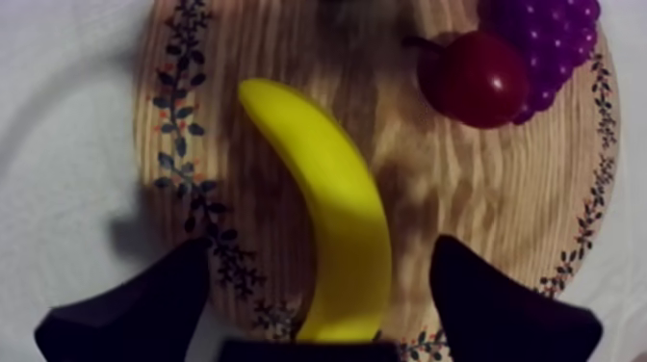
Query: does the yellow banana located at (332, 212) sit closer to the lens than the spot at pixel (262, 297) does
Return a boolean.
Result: True
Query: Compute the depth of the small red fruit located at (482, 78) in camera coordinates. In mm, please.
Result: 148 mm.
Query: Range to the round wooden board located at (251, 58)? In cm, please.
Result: 16.1 cm.
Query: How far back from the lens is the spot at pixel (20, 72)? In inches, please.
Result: 5.3 in.
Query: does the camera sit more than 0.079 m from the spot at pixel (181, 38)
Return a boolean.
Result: True
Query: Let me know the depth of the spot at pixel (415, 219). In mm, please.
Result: 191 mm.
